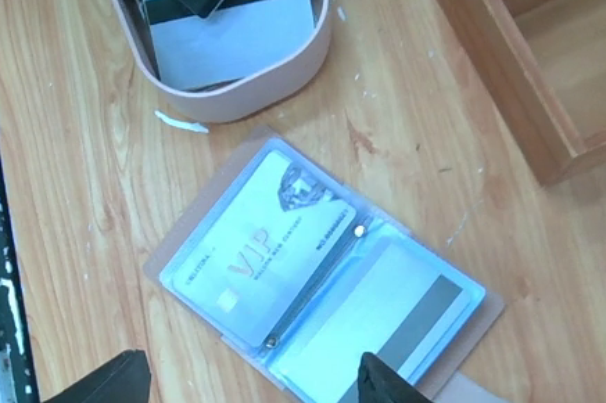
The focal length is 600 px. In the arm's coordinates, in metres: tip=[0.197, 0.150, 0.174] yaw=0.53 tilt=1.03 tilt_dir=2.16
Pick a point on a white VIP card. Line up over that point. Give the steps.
White VIP card: pixel (240, 272)
Where the gripper would land: (291, 375)
Gap right in the image ≈ -0.025 m
Gap up in the image ≈ 0.052 m
Image right, in the arm's axes = (cos(yaw), sin(yaw)) = (cos(0.53), sin(0.53)) = (0.863, 0.506)
Image up, in the arm's axes = (-sin(yaw), cos(yaw)) = (-0.506, 0.863)
Move = gap right * image right + gap up * image up = -0.025 * (0.863, 0.506) + 0.052 * (-0.506, 0.863) = (-0.048, 0.032) m
Target = tip + move = (0.197, 0.150) + (-0.048, 0.032) = (0.149, 0.182) m
Distance to move = sqrt((-0.048)^2 + 0.032^2) = 0.058 m
Lined up before moving (within 0.02 m)? 0.058 >= 0.02, so no
